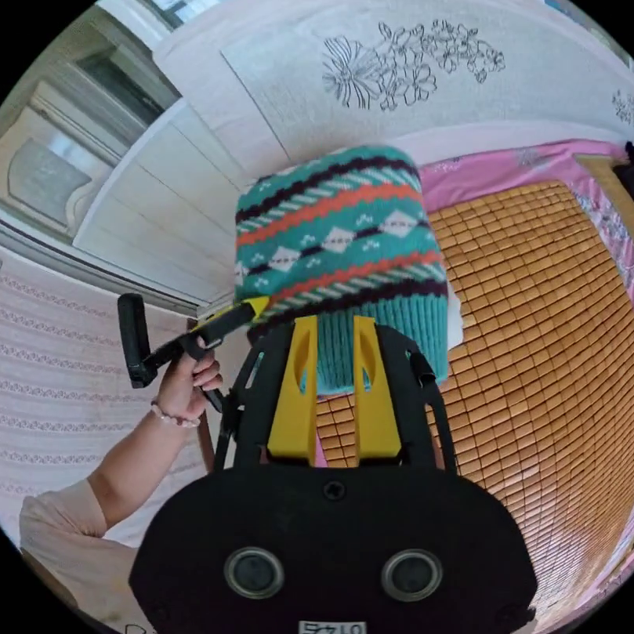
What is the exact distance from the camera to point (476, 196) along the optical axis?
1.220 feet

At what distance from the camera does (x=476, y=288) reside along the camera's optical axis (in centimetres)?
33.3

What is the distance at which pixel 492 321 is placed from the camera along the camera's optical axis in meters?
0.308

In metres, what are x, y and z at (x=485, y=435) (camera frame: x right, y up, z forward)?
(0.274, -0.197, 0.263)

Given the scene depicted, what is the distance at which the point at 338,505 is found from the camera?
0.041 m

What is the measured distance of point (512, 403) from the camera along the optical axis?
0.846 ft

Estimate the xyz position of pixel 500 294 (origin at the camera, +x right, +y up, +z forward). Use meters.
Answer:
(0.333, 0.042, 0.312)

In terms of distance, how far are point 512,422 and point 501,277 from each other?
0.867 ft

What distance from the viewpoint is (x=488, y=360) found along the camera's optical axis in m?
0.296

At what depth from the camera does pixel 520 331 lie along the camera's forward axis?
0.926ft

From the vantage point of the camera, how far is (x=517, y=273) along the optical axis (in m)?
0.306

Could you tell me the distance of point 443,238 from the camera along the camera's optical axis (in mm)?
380

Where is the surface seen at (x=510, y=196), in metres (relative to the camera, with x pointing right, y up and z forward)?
(0.445, 0.286, 0.339)
